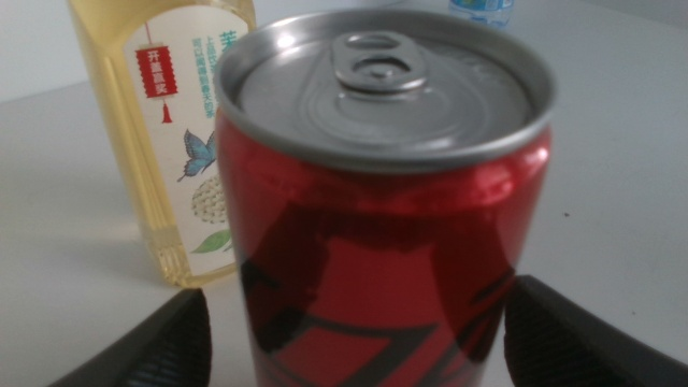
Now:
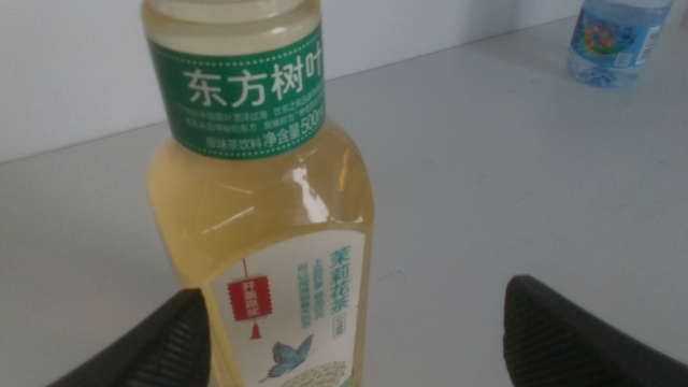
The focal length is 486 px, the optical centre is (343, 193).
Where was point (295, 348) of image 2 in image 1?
[204, 142]
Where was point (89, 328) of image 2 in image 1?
[21, 224]
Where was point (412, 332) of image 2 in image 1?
hidden
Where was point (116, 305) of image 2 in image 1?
[46, 206]
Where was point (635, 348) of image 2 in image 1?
on the gripper
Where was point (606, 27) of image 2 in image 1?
out of view
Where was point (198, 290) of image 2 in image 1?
on the gripper
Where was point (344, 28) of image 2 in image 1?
out of view
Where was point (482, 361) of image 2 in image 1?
hidden
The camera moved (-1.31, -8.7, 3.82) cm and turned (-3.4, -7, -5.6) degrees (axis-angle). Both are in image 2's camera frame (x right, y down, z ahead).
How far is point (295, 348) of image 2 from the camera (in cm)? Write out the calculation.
Same point in image 1: (204, 142)
Lens distortion: small
Without the rotation = (204, 142) rotated by (3.4, 7, 5.6) degrees = (272, 104)
Parallax in y = 104 - 348 = -244 px
Pixels from centre = 104 - 193 = -89 px
Depth = (focal length * move down - pixels from centre * move ahead) / parallax = (486 * (-8.7) - (-89) * 3.82) / (-244) = (-4228.2 - (-339.98)) / (-244) = -3888.22 / (-244) = 15.9 cm
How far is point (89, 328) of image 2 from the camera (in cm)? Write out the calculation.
Same point in image 1: (21, 224)
Lens distortion: small
Without the rotation = (21, 224) rotated by (3.4, 7, 5.6) degrees = (100, 167)
Parallax in y = 167 - 328 = -161 px
Pixels from centre = 167 - 193 = -26 px
Depth = (focal length * move down - pixels from centre * move ahead) / parallax = (486 * (-8.7) - (-26) * 3.82) / (-161) = (-4228.2 - (-99.32)) / (-161) = -4128.88 / (-161) = 25.6 cm
